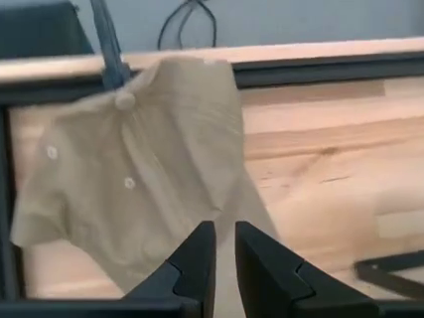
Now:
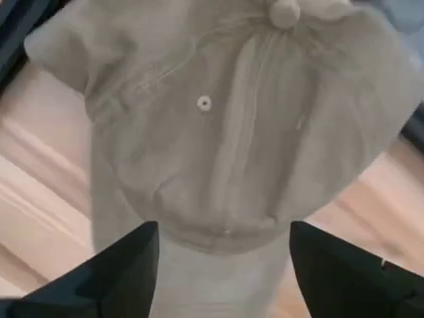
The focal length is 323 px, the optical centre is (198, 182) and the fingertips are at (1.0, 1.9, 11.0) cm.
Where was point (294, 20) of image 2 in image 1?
[133, 100]
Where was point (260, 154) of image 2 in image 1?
[181, 179]
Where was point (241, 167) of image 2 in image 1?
[174, 196]
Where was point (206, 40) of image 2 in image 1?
[100, 150]
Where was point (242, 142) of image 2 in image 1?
[165, 183]
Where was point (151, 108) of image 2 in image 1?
[100, 213]
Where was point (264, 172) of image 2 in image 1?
[191, 187]
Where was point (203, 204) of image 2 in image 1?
[172, 236]
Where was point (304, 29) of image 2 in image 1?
[144, 96]
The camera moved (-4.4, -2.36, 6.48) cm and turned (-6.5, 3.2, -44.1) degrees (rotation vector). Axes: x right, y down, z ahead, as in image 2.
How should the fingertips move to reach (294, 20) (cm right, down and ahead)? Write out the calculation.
Same point in image 1: (133, 100)
Lens distortion: small
With the camera's turn undone = (133, 100) rotated by (6.5, -3.2, 44.1) degrees = (206, 32)
Disparity in x = 206 - 294 = -88 px
Pixels from centre = 206 - 198 = 8 px
Depth = (focal length · move right - pixels from centre · move ahead) / disparity = (323 · (-4.4) - 8 · 6.48) / (-88) = (-1421.2 - 51.84) / (-88) = -1473.04 / (-88) = 16.7 cm
Right of the camera = (x - centre x) · depth / focal length = (294 - 198) · 16.7 / 323 = 5.0 cm
Down from the camera = (y - centre y) · depth / focal length = (20 - 182) · 16.7 / 323 = -8.4 cm
Offset = (right, down, depth) - fingertips = (5.0, -8.4, 16.7) - (1.0, 1.9, 11.0) = (4.0, -10.3, 5.7) cm
Between the fingers? no
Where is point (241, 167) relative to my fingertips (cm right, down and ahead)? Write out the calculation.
Same point in image 1: (174, 196)
Lens distortion: small
With the camera's turn undone = (174, 196) rotated by (6.5, -3.2, 44.1) degrees = (168, 135)
Disparity in x = 168 - 241 = -73 px
Pixels from centre = 168 - 198 = -30 px
Depth = (focal length · move right - pixels from centre · move ahead) / disparity = (323 · (-4.4) - (-30) · 6.48) / (-73) = (-1421.2 - (-194.4)) / (-73) = -1226.8 / (-73) = 16.8 cm
Right of the camera = (x - centre x) · depth / focal length = (241 - 198) · 16.8 / 323 = 2.2 cm
Down from the camera = (y - centre y) · depth / focal length = (167 - 182) · 16.8 / 323 = -0.8 cm
Offset = (right, down, depth) - fingertips = (2.2, -0.8, 16.8) - (1.0, 1.9, 11.0) = (1.2, -2.7, 5.8) cm
Between the fingers? no
